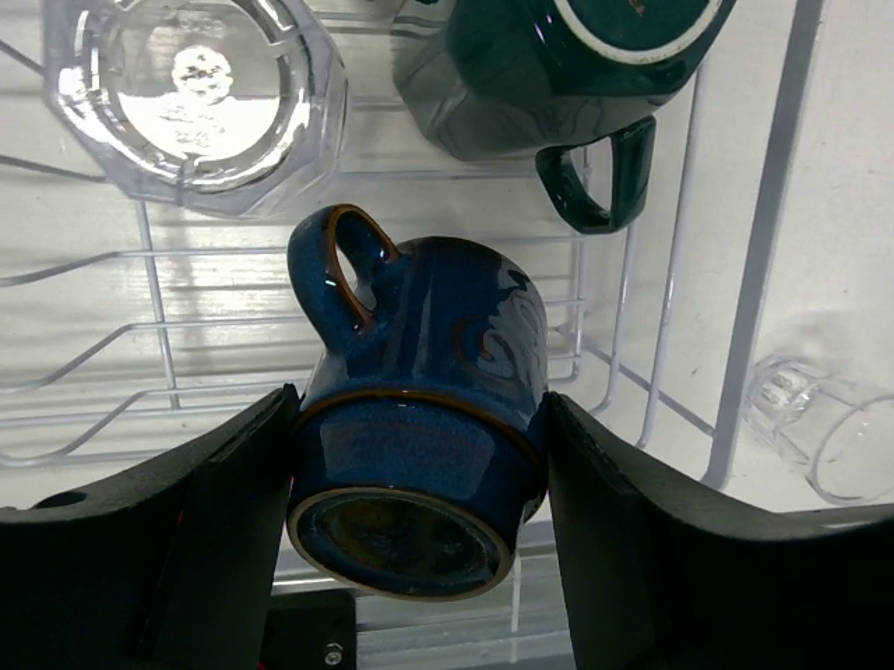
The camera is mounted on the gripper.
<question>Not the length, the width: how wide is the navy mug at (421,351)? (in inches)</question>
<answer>My estimate is 2.1 inches.</answer>
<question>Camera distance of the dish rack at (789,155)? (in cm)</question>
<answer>Its depth is about 27.8 centimetres.</answer>
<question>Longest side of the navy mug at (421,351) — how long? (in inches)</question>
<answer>Roughly 3.7 inches.</answer>
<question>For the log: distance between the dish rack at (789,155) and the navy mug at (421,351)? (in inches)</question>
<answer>10.3 inches or so.</answer>
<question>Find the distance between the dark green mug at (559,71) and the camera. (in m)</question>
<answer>0.128 metres or so.</answer>
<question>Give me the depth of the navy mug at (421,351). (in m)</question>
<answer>Around 0.118 metres.</answer>
